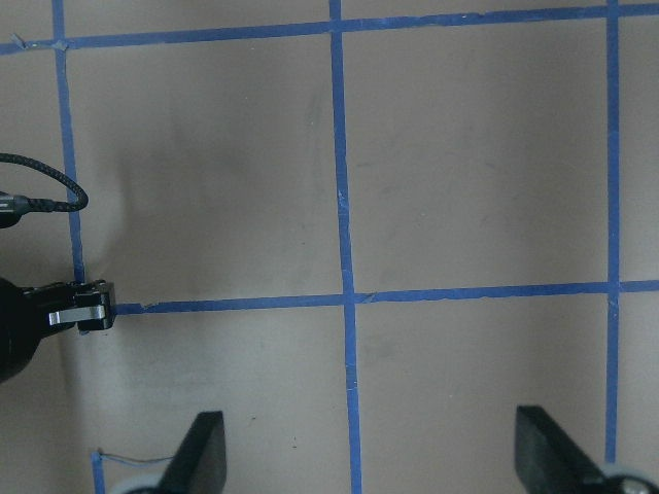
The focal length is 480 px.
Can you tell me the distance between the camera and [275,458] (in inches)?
17.90

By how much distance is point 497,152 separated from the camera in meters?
0.421

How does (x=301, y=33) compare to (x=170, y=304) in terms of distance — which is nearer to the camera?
(x=301, y=33)

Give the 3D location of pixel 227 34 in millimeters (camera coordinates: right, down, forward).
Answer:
(-91, -185, 415)

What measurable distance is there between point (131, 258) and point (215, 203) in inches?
3.68

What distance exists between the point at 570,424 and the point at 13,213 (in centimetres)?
49.2

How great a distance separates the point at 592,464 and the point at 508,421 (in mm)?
367

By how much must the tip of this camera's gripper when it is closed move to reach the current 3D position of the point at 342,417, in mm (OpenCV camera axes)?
(-2, 102, 289)

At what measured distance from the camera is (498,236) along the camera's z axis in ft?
1.407

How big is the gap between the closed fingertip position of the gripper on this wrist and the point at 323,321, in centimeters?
28.1

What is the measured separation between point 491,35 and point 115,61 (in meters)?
0.327

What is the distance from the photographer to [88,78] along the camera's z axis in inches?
16.57

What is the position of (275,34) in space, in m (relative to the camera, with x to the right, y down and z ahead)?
(-0.049, -0.184, 0.414)

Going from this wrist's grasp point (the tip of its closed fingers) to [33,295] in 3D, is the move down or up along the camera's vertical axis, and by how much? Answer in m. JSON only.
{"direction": "up", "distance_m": 0.023}

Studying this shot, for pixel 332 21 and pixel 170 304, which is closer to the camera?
pixel 332 21

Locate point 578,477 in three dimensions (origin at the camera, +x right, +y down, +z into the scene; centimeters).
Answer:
(5.7, 5.3, 10.9)

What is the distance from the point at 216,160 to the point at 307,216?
9.5 cm

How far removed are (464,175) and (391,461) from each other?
27.5cm

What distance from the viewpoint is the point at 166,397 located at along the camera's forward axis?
1.477ft

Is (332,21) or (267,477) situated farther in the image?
(267,477)

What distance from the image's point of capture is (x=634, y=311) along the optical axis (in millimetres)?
433

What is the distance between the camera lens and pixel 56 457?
45.8 centimetres

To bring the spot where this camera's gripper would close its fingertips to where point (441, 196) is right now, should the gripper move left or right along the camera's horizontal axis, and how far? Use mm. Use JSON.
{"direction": "right", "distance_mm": 86}

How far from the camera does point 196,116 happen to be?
423 millimetres

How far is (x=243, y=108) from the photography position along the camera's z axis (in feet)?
1.382
